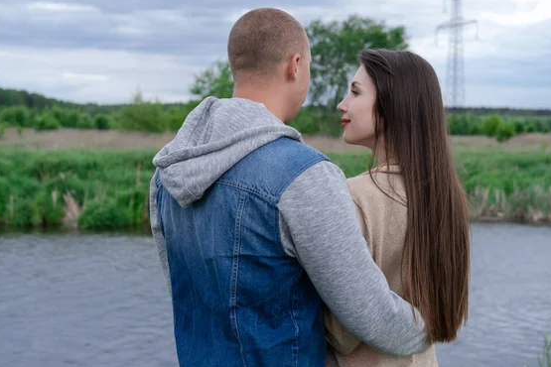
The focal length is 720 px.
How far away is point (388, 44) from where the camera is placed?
137 ft

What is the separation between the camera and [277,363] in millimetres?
1571

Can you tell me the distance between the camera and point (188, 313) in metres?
1.80

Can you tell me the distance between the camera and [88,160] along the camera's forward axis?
1881 cm

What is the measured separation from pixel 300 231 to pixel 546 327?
356 inches

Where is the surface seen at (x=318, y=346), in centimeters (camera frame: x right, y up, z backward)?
(10, -37, -165)

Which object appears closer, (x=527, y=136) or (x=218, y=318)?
(x=218, y=318)

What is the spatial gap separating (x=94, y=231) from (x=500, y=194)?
377 inches

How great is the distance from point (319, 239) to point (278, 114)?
14.5 inches

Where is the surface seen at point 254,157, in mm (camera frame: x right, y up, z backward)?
(-45, 57, -1568)

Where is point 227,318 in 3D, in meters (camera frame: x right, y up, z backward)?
(-0.11, -0.30, -1.61)

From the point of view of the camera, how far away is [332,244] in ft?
4.95

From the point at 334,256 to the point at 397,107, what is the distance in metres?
0.49

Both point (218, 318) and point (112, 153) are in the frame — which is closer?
point (218, 318)

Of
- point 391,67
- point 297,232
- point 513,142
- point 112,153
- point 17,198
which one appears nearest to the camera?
point 297,232

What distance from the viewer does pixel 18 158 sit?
18.8 meters

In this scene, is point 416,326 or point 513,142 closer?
point 416,326

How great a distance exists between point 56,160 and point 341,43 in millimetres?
25593

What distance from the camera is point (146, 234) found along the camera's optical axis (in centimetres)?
1493

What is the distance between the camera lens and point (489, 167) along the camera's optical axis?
2218 cm

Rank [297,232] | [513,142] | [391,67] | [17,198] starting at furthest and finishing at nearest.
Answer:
[513,142], [17,198], [391,67], [297,232]

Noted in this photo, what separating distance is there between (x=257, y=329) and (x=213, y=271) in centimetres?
17

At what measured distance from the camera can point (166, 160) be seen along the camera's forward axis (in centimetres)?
167
